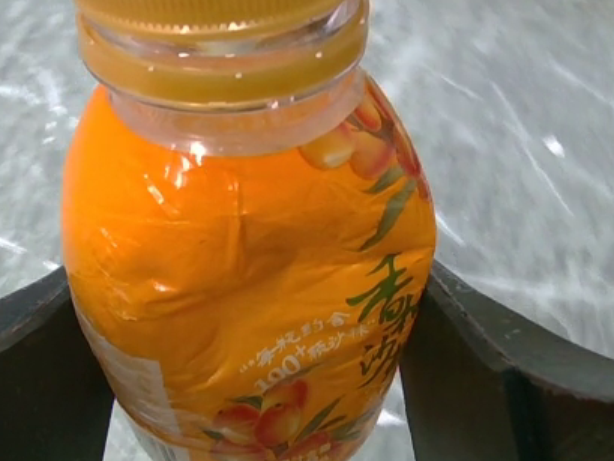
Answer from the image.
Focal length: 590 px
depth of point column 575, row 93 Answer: 348 millimetres
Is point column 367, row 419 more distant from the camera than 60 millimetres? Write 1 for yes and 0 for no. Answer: 1
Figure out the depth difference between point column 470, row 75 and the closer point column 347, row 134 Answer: 275 millimetres
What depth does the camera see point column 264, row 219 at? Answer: 81 millimetres
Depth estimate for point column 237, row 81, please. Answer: 68 millimetres
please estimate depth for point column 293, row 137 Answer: 78 millimetres
